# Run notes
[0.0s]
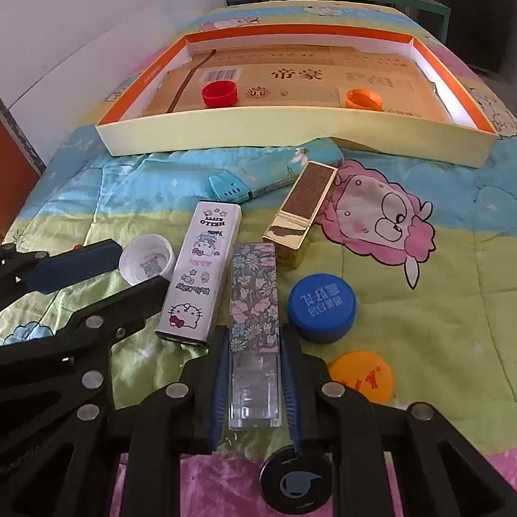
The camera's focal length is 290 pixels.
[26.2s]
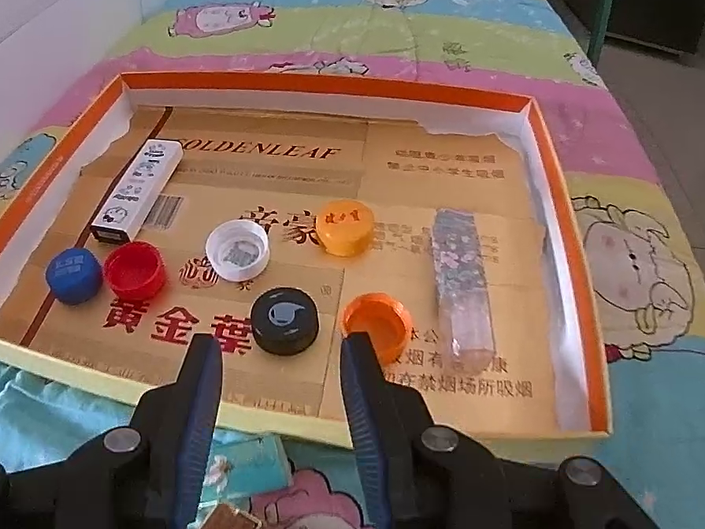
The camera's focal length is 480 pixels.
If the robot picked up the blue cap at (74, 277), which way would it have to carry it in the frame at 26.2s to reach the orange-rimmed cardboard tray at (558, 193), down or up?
up
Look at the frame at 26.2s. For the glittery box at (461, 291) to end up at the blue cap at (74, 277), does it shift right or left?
left
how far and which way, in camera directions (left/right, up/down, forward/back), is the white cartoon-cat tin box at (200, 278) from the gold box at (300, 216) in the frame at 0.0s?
left 4.8 centimeters; down 3.0 centimeters; back 0.3 centimeters
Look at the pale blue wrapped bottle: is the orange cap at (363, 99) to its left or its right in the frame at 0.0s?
right
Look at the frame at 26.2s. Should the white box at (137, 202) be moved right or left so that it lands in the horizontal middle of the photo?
right
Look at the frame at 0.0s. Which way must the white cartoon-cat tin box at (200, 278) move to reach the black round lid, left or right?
right
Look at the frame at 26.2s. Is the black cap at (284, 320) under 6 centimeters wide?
yes
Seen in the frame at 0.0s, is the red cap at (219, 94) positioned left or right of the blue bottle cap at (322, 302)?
left
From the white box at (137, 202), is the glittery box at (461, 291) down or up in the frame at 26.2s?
down
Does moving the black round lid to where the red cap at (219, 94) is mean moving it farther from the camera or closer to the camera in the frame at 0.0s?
farther
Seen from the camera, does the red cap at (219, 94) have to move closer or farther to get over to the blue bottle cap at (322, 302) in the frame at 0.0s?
closer
